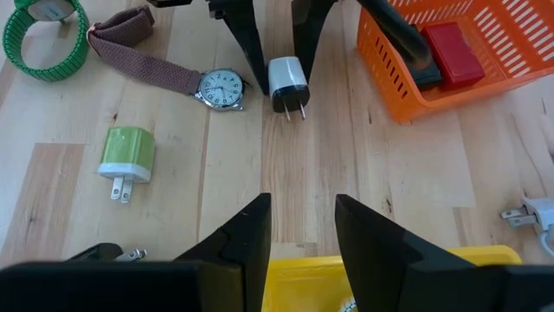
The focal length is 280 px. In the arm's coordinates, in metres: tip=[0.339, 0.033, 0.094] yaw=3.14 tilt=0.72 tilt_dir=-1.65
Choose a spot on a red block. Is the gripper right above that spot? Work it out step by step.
Red block: at (451, 52)
Where the gripper would land: (282, 232)
Gap right in the image ≈ 0.150 m
Gap up in the image ≈ 0.154 m
Image right, in the arm's axes = (cos(yaw), sin(yaw)) = (cos(3.14), sin(3.14)) = (-1.000, 0.002)
Image up, in the arm's axes = (-sin(yaw), cos(yaw)) = (-0.002, -1.000)
Move = gap right × image right + gap up × image up = 0.150 × (-1.000, 0.002) + 0.154 × (-0.002, -1.000) = (-0.150, -0.154) m
Goal = tip + move = (0.339, 0.033) + (-0.150, -0.154) = (0.189, -0.121) m
Length of the move = √((-0.150)² + (-0.154)²) = 0.215 m
Lined up (within 0.02 m)? 0.215 ≥ 0.02, so no
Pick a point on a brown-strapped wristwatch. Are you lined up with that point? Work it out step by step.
Brown-strapped wristwatch: at (221, 88)
Where the gripper would land: (282, 232)
Gap right in the image ≈ -0.052 m
Gap up in the image ≈ 0.117 m
Image right, in the arm's axes = (cos(yaw), sin(yaw)) = (cos(3.14), sin(3.14)) = (-1.000, 0.002)
Image up, in the arm's axes = (-sin(yaw), cos(yaw)) = (-0.002, -1.000)
Move = gap right × image right + gap up × image up = -0.052 × (-1.000, 0.002) + 0.117 × (-0.002, -1.000) = (0.052, -0.117) m
Goal = tip + move = (0.339, 0.033) + (0.052, -0.117) = (0.391, -0.084) m
Length of the move = √(0.052² + (-0.117)²) = 0.128 m
Lined up (within 0.02 m)? 0.128 ≥ 0.02, so no
